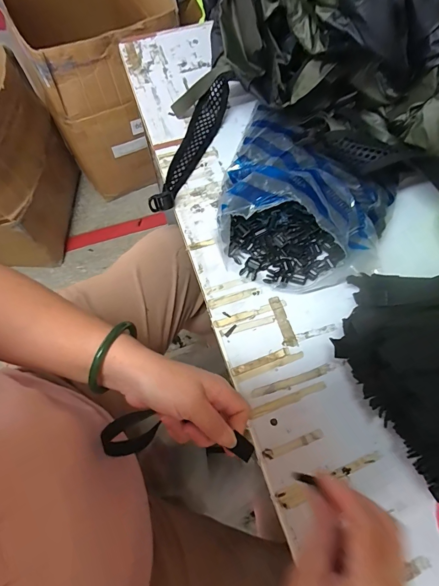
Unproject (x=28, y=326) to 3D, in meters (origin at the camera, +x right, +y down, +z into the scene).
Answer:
(-0.169, 0.030, 0.304)

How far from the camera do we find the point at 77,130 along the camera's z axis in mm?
1036

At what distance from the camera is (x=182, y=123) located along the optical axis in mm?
560

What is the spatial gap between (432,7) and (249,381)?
0.44 m

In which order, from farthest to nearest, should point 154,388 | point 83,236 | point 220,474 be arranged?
point 83,236, point 220,474, point 154,388

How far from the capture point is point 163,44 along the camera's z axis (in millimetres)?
624

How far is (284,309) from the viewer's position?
44.7 cm

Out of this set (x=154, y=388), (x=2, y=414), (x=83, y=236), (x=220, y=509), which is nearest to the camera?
(x=2, y=414)

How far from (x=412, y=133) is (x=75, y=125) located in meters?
0.94

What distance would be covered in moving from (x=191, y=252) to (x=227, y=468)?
66.0cm

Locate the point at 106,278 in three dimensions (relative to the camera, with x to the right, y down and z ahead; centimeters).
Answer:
(-18.1, -2.3, 54.9)

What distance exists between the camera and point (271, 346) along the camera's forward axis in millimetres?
428

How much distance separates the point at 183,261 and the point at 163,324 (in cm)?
10.8

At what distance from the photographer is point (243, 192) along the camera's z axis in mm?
409

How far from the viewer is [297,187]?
381mm

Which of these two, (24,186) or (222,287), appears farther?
(24,186)

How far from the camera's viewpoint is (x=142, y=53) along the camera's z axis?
613mm

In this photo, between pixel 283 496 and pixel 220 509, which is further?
pixel 220 509

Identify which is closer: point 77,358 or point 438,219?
point 77,358

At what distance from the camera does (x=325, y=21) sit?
0.37 meters

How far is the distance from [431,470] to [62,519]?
29.9 cm

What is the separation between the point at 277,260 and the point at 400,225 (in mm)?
187

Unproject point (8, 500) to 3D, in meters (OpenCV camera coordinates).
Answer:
(-0.129, 0.127, 0.210)
